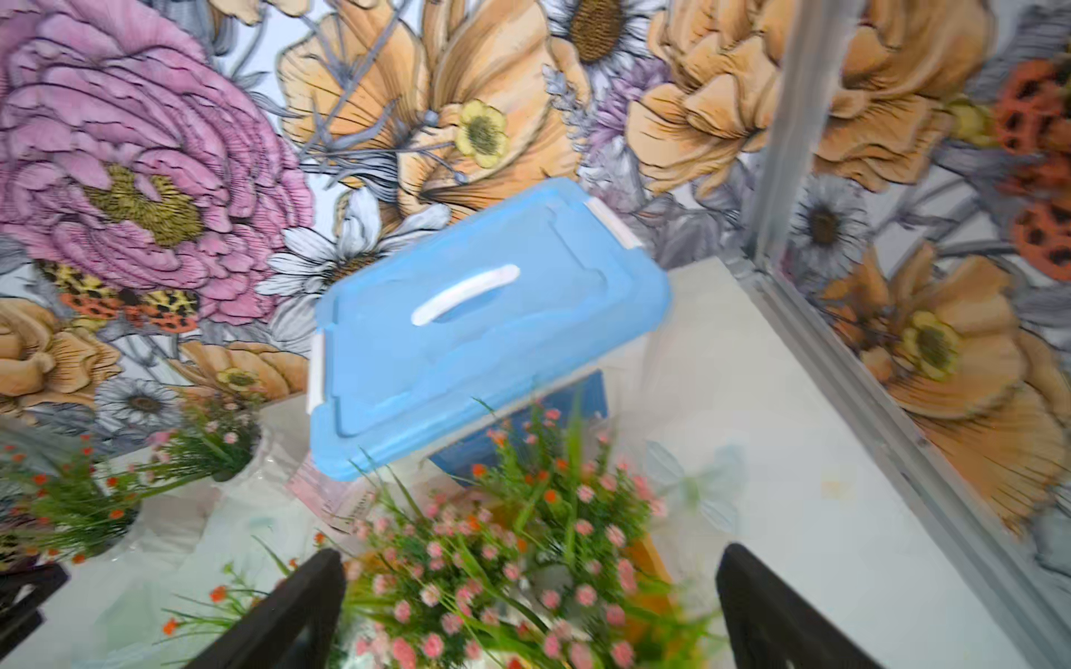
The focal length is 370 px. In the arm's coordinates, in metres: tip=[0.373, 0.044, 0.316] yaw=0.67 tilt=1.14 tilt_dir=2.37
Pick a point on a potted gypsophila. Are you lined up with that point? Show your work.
Potted gypsophila: at (507, 575)
Going straight down, the gripper lands at: (600, 619)
Offset right in the image ≈ -0.057 m
Offset up in the image ≈ 0.023 m
Image right, in the arm's axes = (cos(yaw), sin(yaw)) = (cos(0.67), sin(0.67)) = (0.784, 0.621)
Image up, in the arm's axes = (-sin(yaw), cos(yaw)) = (-0.621, 0.784)
Move = offset right × image right + offset up × image up = -0.057 × (0.784, 0.621) + 0.023 × (-0.621, 0.784) = (-0.059, -0.017) m
Target = tip + move = (0.373, 0.044) + (-0.059, -0.017) = (0.314, 0.027) m
Length of the move = √((-0.059)² + (-0.017)²) = 0.061 m
Lined up (within 0.02 m)? 0.061 ≥ 0.02, so no
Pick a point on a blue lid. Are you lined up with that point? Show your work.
Blue lid: at (511, 298)
Going straight down, the gripper lands at: (600, 619)
Offset right in the image ≈ -0.050 m
Offset up in the image ≈ 0.220 m
Image right, in the arm's axes = (cos(yaw), sin(yaw)) = (cos(0.67), sin(0.67)) = (0.784, 0.621)
Image up, in the arm's axes = (-sin(yaw), cos(yaw)) = (-0.621, 0.784)
Move = offset right × image right + offset up × image up = -0.050 × (0.784, 0.621) + 0.220 × (-0.621, 0.784) = (-0.176, 0.141) m
Target = tip + move = (0.373, 0.044) + (-0.176, 0.141) = (0.197, 0.185) m
Length of the move = √((-0.176)² + 0.141²) = 0.226 m
Lined up (within 0.02 m)? 0.226 ≥ 0.02, so no
